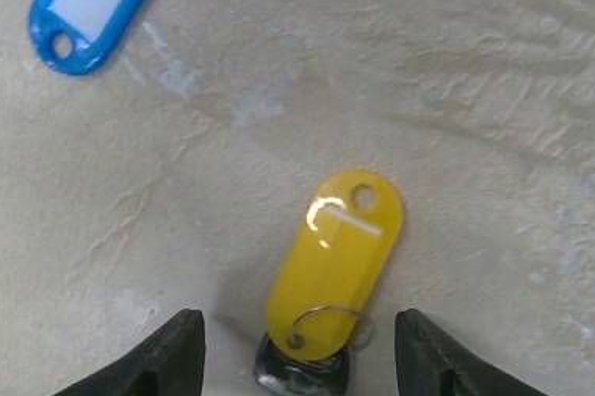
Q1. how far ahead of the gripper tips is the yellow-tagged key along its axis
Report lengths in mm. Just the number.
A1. 15

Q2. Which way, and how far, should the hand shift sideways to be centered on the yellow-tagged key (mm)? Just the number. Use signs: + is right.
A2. 12

